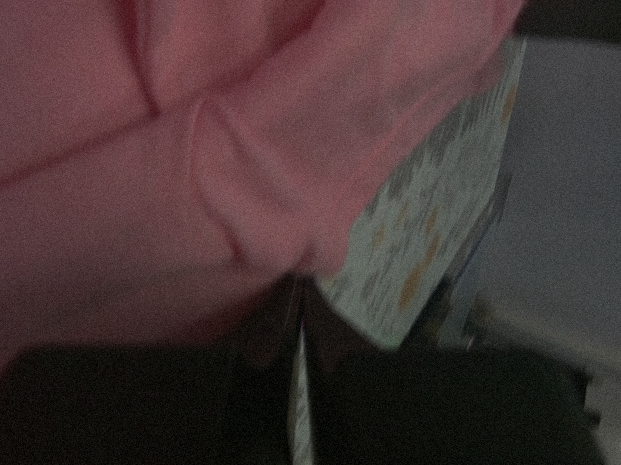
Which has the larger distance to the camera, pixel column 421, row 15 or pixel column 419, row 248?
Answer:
pixel column 419, row 248
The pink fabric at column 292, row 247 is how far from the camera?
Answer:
4.2 inches
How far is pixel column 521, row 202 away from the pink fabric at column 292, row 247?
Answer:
19.6 inches
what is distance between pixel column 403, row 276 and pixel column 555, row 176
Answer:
12.0 inches
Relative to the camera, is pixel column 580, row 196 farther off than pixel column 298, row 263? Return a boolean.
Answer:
true
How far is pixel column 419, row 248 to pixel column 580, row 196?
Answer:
11.9 inches
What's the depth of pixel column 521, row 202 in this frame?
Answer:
19.9 inches
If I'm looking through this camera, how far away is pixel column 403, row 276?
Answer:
11.0 inches
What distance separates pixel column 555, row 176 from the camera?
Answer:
17.8 inches
